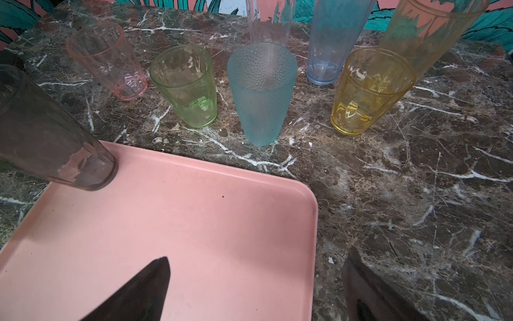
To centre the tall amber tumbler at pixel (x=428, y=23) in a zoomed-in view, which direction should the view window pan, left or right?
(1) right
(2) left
1
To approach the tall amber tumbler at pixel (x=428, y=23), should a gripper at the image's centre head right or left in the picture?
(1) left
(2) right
2
